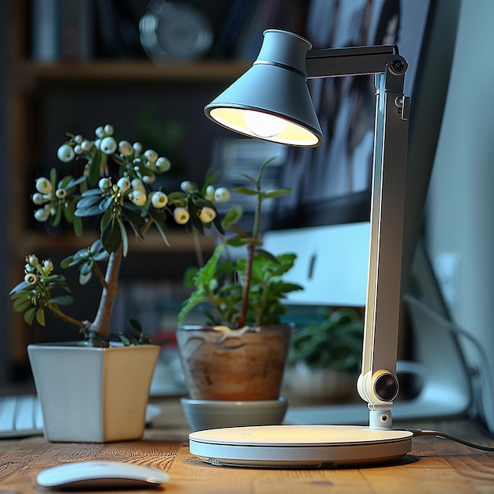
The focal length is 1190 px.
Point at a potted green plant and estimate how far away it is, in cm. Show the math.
Position in the image: (98, 361)
Endpoints: (79, 439), (112, 127)
Size in the image = √((112 − 79)² + (439 − 127)²) = 314 px
True size ≈ 31.9 cm
Depth = focal length × true size ÷ size in the image = 1190 × 31.9 ÷ 314 = 120.9 cm
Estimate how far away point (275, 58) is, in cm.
107.5
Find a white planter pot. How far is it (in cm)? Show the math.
Position in the image: (92, 390)
Endpoints: (35, 387), (147, 394)
Size in the image = √((147 − 35)² + (394 − 387)²) = 112 px
True size ≈ 11.3 cm
Depth = focal length × true size ÷ size in the image = 1190 × 11.3 ÷ 112 = 120.1 cm
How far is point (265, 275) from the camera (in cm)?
133.7
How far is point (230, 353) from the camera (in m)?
1.263
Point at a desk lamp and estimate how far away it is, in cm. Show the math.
Position in the image: (299, 124)
Endpoints: (327, 51), (334, 465)
Size in the image = √((334 − 327)² + (465 − 51)²) = 414 px
True size ≈ 37.4 cm
Depth = focal length × true size ÷ size in the image = 1190 × 37.4 ÷ 414 = 107.5 cm
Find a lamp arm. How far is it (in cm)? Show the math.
Position in the image: (382, 213)
Endpoints: (372, 49), (388, 424)
Size in the image = √((388 − 372)² + (424 − 49)²) = 375 px
True size ≈ 34.3 cm
Depth = focal length × true size ÷ size in the image = 1190 × 34.3 ÷ 375 = 108.8 cm
